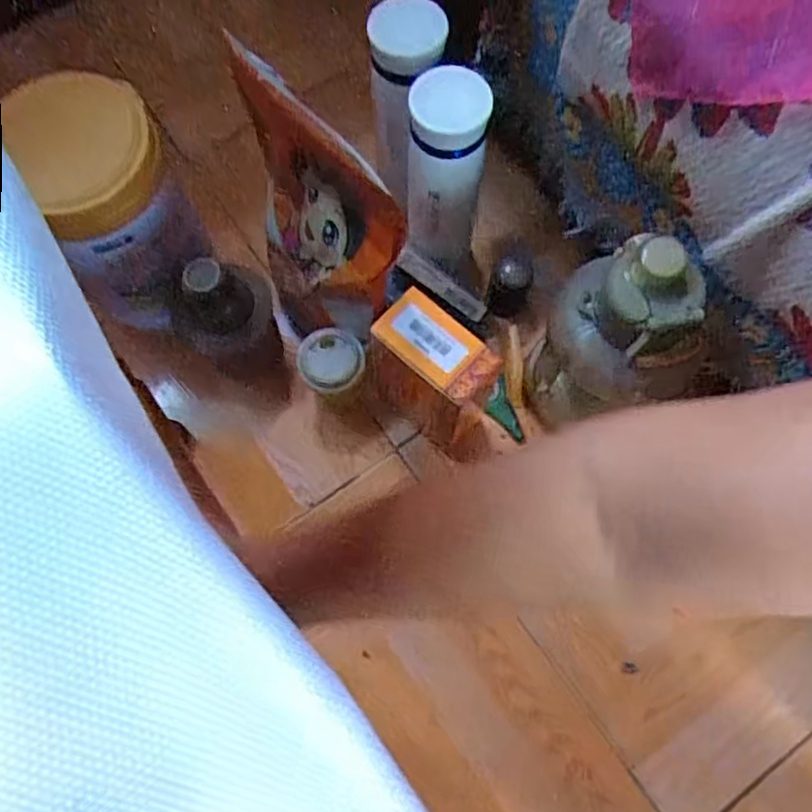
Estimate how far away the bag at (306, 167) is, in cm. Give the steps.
Edge pixels: (244, 46), (302, 338)
True size ≈ 24.7 cm
Size in pixels = sqrt((302 - 244)^2 + (338 - 46)^2) = 298 px
Focal length ≈ 680 px
Depth = focal length * true size / size in pixels = 680 * 24.7 / 298 = 56.4 cm
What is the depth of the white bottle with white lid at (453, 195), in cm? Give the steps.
Edge pixels: (453, 64), (440, 268)
True size ≈ 18.2 cm
Size in pixels = sqrt((453 - 440)^2 + (268 - 64)^2) = 204 px
Depth = focal length * true size / size in pixels = 680 * 18.2 / 204 = 60.7 cm
